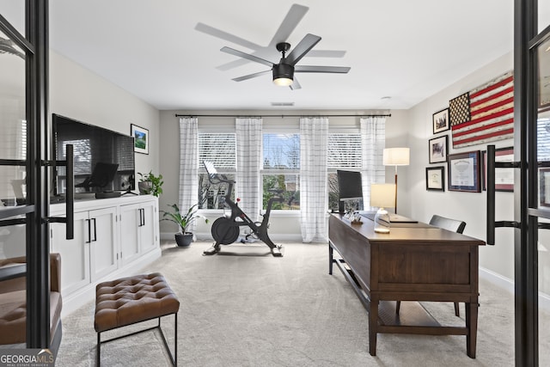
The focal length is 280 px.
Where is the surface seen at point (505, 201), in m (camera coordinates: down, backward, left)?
(0.19, -3.00, -2.43)

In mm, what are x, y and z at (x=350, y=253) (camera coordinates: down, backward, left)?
(604, -2438, -645)

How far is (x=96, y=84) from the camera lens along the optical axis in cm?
352

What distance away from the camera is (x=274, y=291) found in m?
2.93

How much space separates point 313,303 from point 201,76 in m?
2.95

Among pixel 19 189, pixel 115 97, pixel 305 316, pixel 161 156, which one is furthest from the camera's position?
pixel 161 156

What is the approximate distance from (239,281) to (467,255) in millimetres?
2261

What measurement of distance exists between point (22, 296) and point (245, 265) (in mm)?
3038

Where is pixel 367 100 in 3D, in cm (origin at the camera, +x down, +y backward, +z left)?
(-136, -465, -151)

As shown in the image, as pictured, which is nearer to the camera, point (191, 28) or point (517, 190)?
point (517, 190)

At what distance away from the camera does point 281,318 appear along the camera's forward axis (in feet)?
7.74

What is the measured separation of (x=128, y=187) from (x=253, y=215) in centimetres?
213

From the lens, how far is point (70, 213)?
105 cm

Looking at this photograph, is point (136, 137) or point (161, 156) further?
point (161, 156)

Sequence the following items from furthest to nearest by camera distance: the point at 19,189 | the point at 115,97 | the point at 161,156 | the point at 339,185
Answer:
1. the point at 161,156
2. the point at 115,97
3. the point at 339,185
4. the point at 19,189

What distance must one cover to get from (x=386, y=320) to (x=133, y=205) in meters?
3.06

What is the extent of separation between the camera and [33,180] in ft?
3.11

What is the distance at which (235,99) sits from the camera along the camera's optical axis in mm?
4598

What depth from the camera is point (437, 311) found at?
249 cm

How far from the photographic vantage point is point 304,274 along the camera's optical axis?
3.45 meters

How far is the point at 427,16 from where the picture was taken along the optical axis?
231 cm

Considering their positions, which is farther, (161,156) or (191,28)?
(161,156)

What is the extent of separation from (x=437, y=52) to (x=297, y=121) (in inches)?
105
